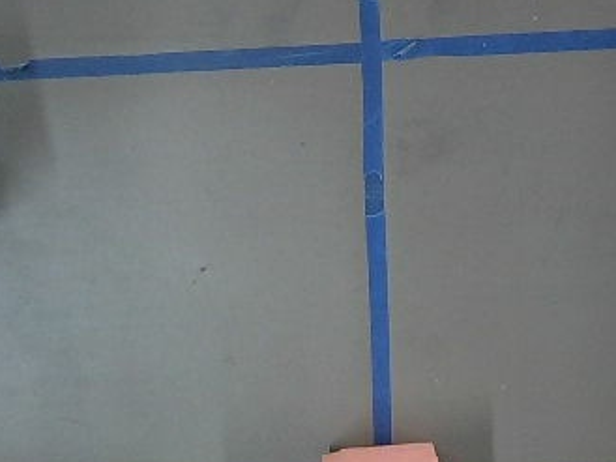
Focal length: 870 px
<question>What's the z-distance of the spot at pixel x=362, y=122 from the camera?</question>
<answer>The depth is 45.0 cm.</answer>
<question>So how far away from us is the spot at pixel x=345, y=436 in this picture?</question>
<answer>It's roughly 48.5 cm from the lens.</answer>
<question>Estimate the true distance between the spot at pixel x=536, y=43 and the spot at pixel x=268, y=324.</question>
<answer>~20.2 cm</answer>
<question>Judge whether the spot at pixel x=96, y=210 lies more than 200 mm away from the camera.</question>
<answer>yes</answer>
